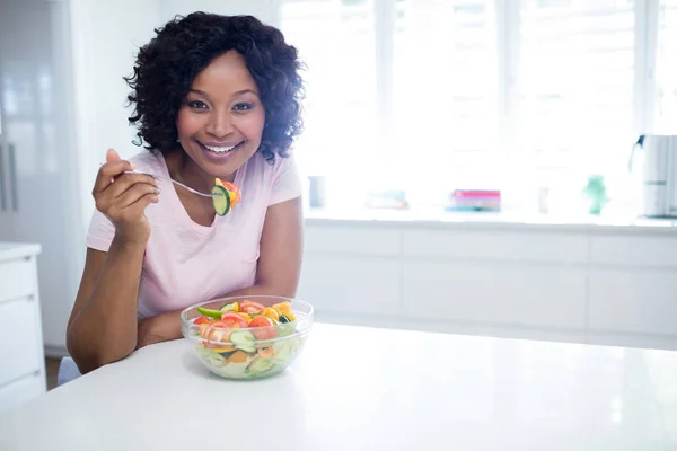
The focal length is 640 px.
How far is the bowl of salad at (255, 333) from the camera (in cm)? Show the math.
Edge pixels: (181, 325), (312, 325)
True size ≈ 19.9 cm
Apparent size = 312 - 181 = 131 px
Depth = focal length · true size / apparent size = 640 · 19.9 / 131 = 97.2 cm
